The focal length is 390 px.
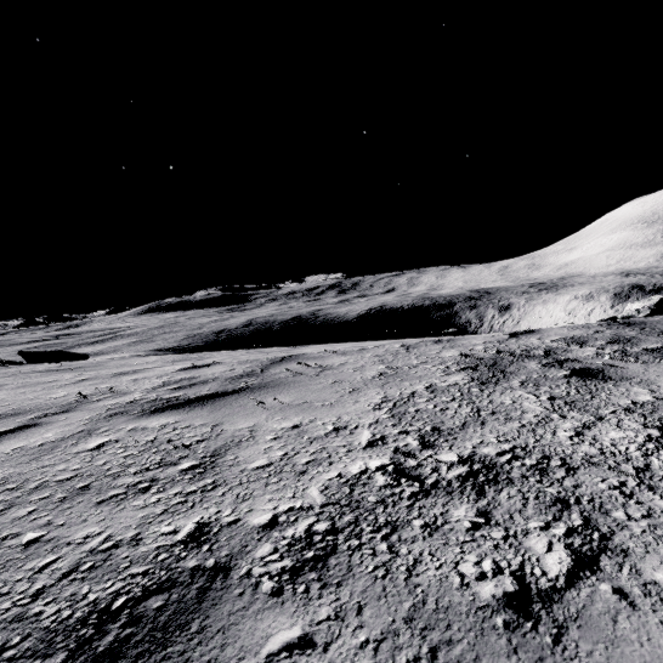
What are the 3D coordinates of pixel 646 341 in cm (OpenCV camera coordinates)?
(279, 11, 360)

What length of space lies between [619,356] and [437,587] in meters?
3.00

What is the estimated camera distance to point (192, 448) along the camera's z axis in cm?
201

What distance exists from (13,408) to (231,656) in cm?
389

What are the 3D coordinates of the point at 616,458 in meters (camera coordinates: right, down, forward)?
(1.06, 0.48, 1.49)

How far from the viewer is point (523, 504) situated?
1.24 metres

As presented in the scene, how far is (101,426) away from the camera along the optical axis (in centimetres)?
260

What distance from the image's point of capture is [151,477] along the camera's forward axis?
1.69 metres

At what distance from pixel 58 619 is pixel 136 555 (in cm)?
25

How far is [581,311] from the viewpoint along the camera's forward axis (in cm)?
6850

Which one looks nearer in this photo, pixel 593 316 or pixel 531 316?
pixel 593 316

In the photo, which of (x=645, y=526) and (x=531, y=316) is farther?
(x=531, y=316)

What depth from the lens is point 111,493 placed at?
157cm

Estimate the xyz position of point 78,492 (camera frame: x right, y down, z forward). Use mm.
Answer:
(-1101, 704, 1610)

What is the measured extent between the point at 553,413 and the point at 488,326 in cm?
8325

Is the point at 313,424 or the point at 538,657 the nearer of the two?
the point at 538,657

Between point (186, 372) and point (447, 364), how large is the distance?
118 inches

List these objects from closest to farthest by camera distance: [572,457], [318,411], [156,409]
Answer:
1. [572,457]
2. [318,411]
3. [156,409]

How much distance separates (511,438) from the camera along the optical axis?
1757 mm

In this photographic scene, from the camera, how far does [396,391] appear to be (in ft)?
9.03

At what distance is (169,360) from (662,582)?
25.9 feet

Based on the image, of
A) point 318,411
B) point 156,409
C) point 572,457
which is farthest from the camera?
point 156,409

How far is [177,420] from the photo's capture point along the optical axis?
2.56 meters
